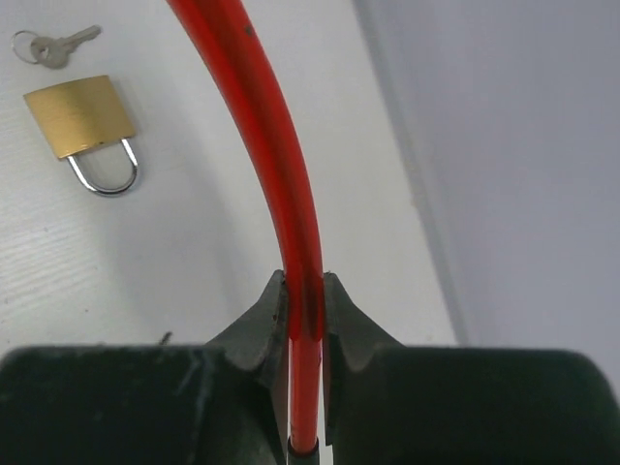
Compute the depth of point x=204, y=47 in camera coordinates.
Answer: 3.0 inches
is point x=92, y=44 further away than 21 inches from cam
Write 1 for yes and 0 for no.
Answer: 0
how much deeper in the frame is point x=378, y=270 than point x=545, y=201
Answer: 2.0 inches
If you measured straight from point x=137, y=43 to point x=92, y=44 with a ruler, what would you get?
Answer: 1.1 inches
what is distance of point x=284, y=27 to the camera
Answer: 12.2 inches
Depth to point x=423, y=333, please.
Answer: 15.5 inches
